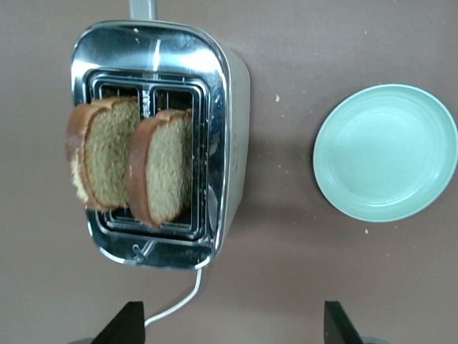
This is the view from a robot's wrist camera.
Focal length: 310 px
To centre the mint-green plate located at <387, 146> by extending the frame, which side should I extend, right or left? right
Does the mint-green plate located at <387, 146> appear somewhere other than left of the photo's centre? yes
Which sideways error, left or right from the camera's view, does the toaster have when the gripper is the reference? left
